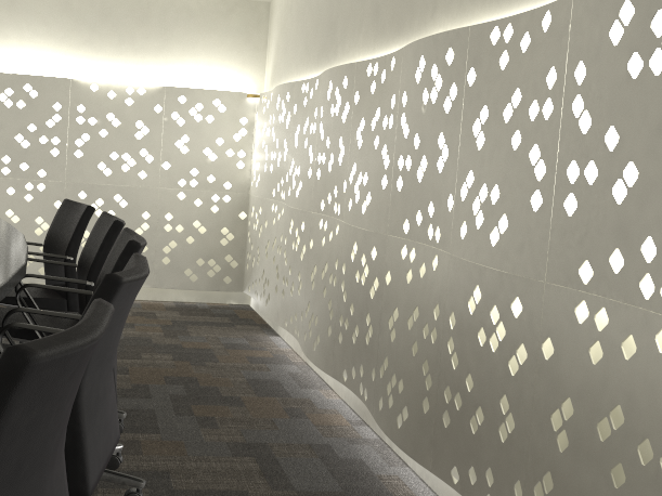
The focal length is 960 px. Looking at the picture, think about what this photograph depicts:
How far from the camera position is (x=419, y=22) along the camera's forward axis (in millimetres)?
3403

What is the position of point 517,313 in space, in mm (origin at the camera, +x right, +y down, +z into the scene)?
(479, 169, 2540)

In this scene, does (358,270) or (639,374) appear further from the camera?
(358,270)

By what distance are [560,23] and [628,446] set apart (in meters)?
0.97

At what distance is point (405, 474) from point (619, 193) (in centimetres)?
142

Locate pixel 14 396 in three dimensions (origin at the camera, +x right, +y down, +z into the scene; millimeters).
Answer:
(-372, 176, 1106)

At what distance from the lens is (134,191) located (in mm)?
6068

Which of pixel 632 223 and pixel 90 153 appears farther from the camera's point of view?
pixel 90 153

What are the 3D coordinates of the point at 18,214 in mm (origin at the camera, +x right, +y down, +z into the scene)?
(-1969, -209, 5928)

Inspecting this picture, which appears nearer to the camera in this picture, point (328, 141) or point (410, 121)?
point (410, 121)

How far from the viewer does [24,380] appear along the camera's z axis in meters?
1.11

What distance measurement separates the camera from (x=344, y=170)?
403cm

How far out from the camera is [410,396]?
10.0 ft

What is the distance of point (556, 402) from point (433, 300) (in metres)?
0.81

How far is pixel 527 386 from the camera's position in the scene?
2308mm

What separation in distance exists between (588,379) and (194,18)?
15.5 feet

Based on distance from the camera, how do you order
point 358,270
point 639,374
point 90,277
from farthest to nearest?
1. point 358,270
2. point 90,277
3. point 639,374

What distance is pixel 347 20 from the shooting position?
4.37 m

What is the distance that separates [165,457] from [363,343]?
90 cm

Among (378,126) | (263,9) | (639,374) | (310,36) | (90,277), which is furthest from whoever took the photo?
(263,9)

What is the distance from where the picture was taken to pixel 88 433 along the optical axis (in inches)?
73.1

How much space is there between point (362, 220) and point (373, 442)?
32.2 inches

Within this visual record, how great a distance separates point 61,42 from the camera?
6.01m
